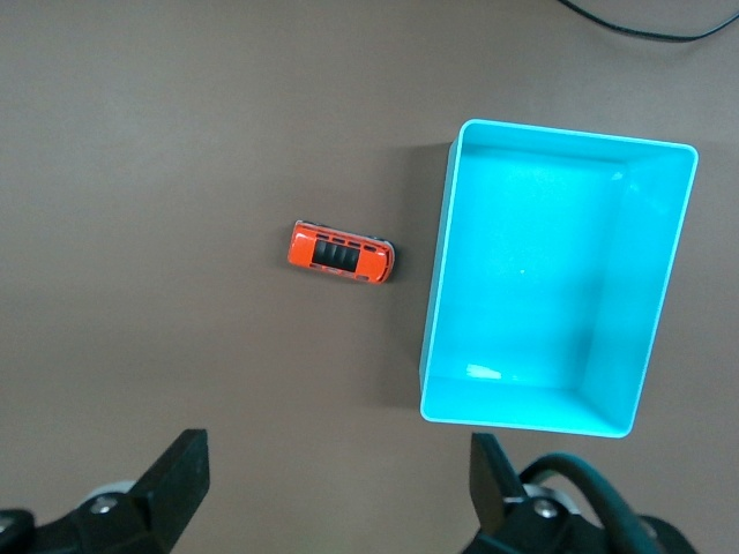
Is the camera closer to the spot at (x=144, y=443) than to the spot at (x=530, y=70)? (yes/no)
Answer:
No
Is the camera closer to the bus @ (x=340, y=253) than to the spot at (x=382, y=380)? (yes/no)
Answer:
Yes
i need the depth for the box @ (x=543, y=278)
Report lengths in inches.
Answer:
Approx. 22.0 inches
How far away from the viewer does the spot at (x=172, y=252) sit? Report lengths in inches.
Answer:
Approx. 21.7 inches
Checking: how far is the spot at (x=685, y=468) from my camera right now? Report lengths in inches.
Answer:
Approx. 24.2 inches
How far away does the spot at (x=239, y=444) sit from the point where this was shot? Report lengths in inches.
Answer:
Approx. 23.8 inches
So how far away from us is the spot at (x=534, y=221) in this picture? Report lengths in inches.
Answer:
Approx. 21.5 inches
Estimate, in the real 3D scene, the distance from the spot at (x=172, y=252) to the bus @ (x=340, y=253). Report lengths in inches.
Answer:
Approx. 8.6 inches
